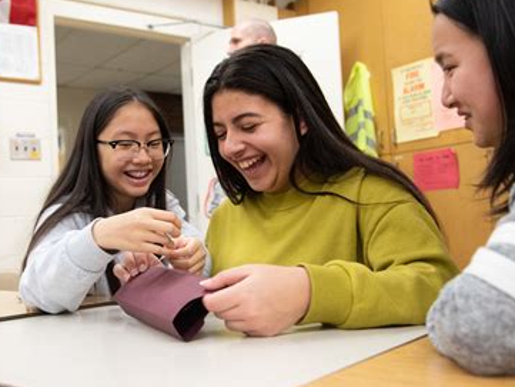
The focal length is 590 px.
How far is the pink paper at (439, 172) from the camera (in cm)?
320.1
